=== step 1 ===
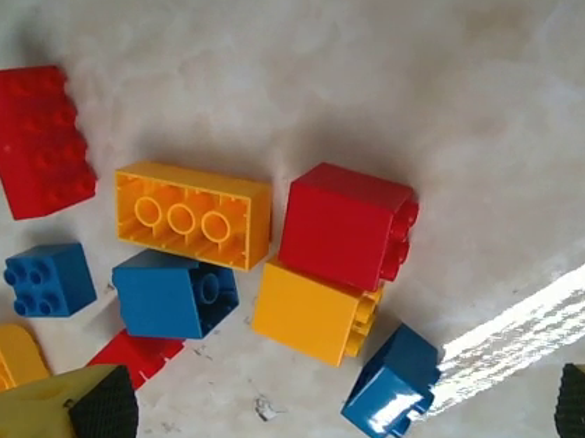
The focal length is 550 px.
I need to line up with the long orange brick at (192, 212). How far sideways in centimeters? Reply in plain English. 6.1 centimeters to the left, roughly.
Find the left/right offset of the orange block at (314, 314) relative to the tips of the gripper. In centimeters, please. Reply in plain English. From here, 1.1 centimeters to the left.
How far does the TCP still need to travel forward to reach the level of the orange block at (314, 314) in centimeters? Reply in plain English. About 9.4 centimeters.
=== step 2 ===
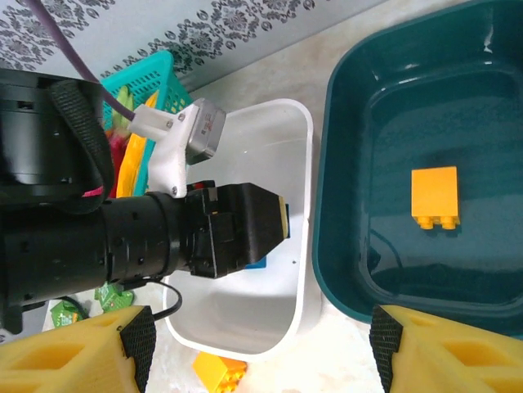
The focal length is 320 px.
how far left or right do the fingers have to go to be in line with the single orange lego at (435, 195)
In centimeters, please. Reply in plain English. Roughly 13.3 centimeters to the right.
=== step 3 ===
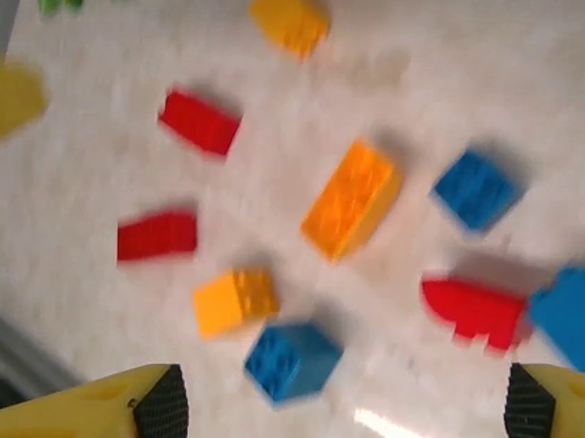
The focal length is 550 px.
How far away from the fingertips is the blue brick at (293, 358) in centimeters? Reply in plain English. I estimate 20.2 centimeters.
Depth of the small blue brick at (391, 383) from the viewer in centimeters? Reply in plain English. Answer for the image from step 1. That's 20.2 centimeters.
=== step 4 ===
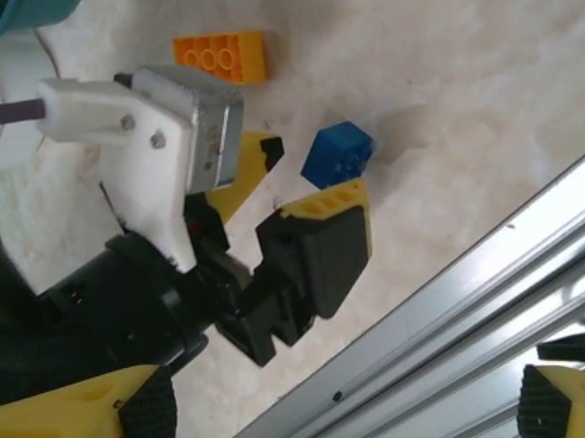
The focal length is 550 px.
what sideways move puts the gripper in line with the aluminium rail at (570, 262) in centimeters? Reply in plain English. Around 11.7 centimeters to the right.
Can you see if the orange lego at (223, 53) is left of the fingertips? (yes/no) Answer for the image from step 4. yes
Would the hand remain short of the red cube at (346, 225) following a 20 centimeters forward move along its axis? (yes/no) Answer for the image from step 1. no
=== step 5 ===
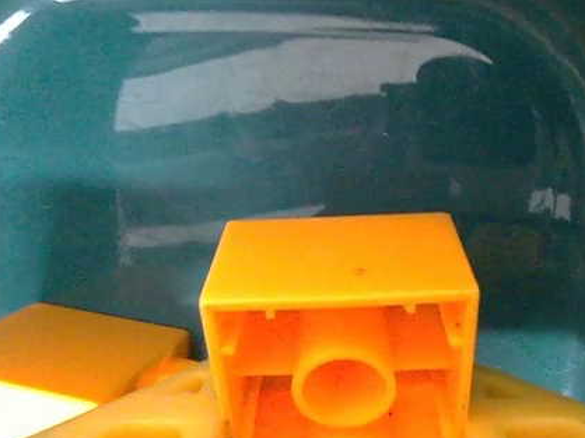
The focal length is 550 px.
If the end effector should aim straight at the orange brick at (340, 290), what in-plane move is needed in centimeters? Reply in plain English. About 0.1 centimeters to the left and 3.3 centimeters up.
